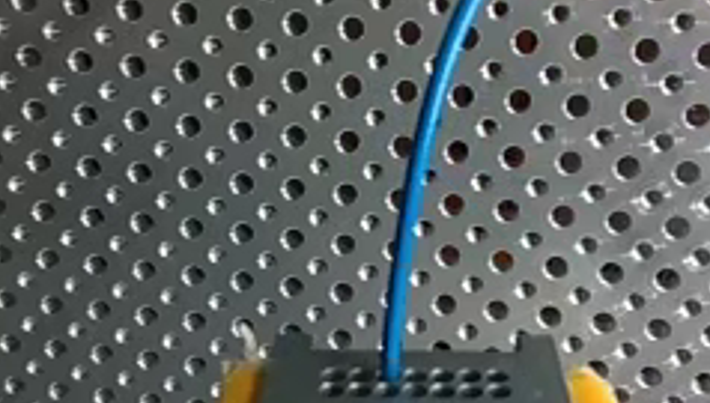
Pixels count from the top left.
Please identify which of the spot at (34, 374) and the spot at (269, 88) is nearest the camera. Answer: The spot at (269, 88).
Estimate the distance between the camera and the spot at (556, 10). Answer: ~30.6 cm.
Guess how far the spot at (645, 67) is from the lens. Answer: ~30.1 cm.
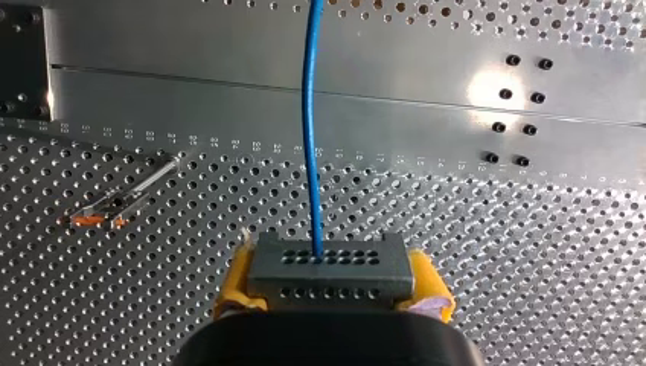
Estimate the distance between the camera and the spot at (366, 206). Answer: ~45.8 cm.
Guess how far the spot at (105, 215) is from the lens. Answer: ~29.6 cm.
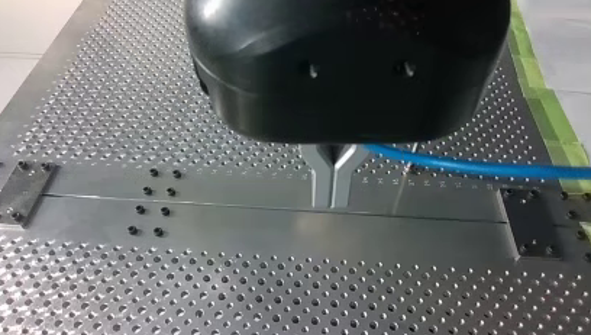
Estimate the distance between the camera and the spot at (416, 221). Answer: ~53.2 cm.
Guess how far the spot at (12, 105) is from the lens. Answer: ~66.3 cm.
